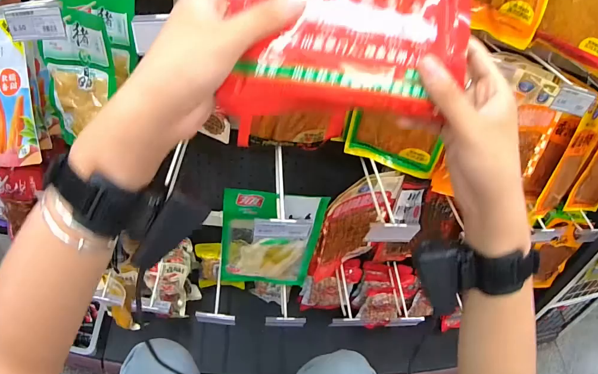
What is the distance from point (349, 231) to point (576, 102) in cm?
50.9

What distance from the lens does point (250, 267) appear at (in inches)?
28.09

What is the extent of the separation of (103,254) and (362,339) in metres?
0.93

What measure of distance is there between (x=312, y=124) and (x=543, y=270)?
2.290ft

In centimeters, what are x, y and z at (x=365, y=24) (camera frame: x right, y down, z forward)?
(4.2, -10.2, 21.3)

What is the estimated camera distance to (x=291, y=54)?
0.21 metres

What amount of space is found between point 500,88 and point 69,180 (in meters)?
0.29

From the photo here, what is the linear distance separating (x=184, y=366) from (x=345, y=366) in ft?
0.93

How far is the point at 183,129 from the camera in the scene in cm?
21.1

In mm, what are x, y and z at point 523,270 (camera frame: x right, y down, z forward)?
(169, 65, 236)

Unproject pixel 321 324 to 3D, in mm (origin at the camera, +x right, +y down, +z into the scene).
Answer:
(64, 392, 999)

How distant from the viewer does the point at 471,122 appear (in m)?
0.21

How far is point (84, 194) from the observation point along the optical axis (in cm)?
18.5

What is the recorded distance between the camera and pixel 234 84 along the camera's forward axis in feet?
0.73

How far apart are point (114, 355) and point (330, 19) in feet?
3.24

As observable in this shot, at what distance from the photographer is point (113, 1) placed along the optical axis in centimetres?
42.7

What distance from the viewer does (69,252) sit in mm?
199

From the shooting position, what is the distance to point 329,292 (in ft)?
3.01
